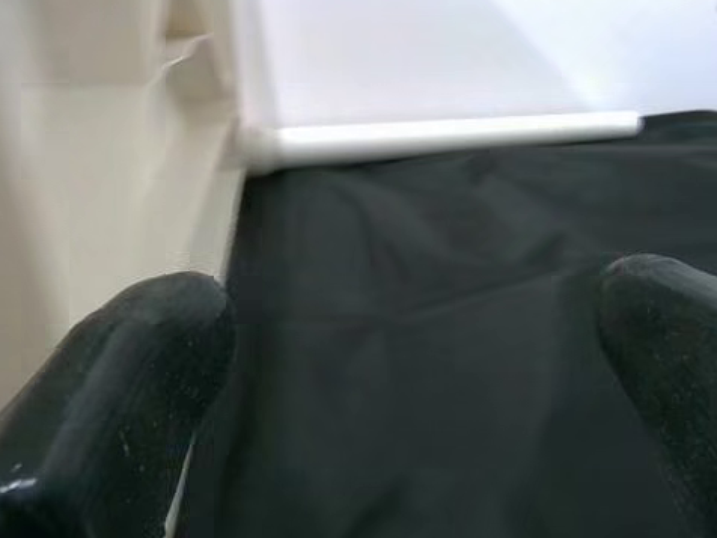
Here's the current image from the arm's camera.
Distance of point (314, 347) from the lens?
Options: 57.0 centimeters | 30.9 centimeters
30.9 centimeters
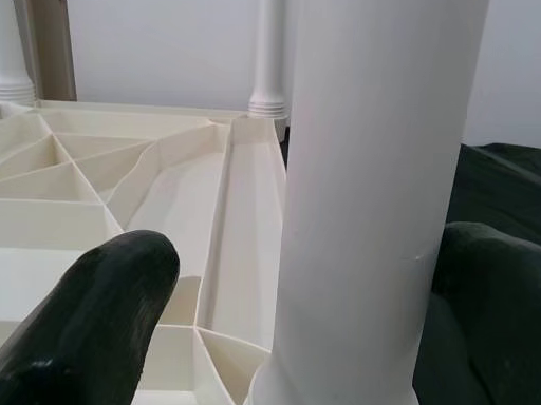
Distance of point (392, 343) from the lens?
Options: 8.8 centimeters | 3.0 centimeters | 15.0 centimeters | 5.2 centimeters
8.8 centimeters
